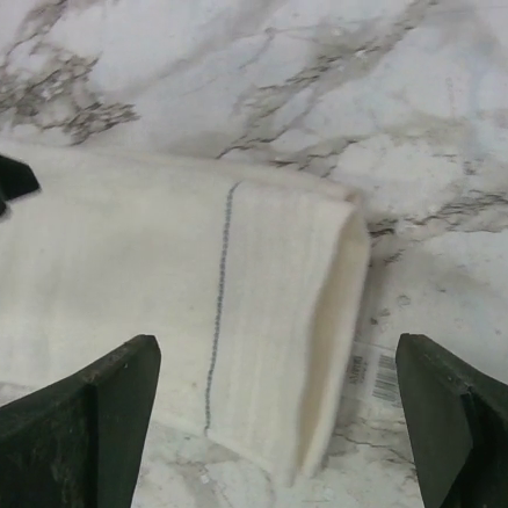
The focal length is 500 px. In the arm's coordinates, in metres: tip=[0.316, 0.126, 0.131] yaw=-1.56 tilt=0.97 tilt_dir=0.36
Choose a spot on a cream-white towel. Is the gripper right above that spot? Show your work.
Cream-white towel: pixel (201, 254)
Where the gripper would land: (391, 319)
Gap right in the image: about -0.101 m
Gap up in the image: about 0.035 m
Image right, in the arm's axes = (cos(yaw), sin(yaw)) = (cos(-1.56), sin(-1.56)) = (0.011, -1.000)
Image up, in the arm's axes = (-sin(yaw), cos(yaw)) = (1.000, 0.011)
Move = gap right * image right + gap up * image up = -0.101 * (0.011, -1.000) + 0.035 * (1.000, 0.011) = (0.034, 0.101) m
New position = tip + move = (0.316, 0.126) + (0.034, 0.101) = (0.350, 0.227) m
Length of the move = sqrt(0.034^2 + 0.101^2) = 0.107 m
Lined up (within 0.02 m)? 0.107 >= 0.02, so no
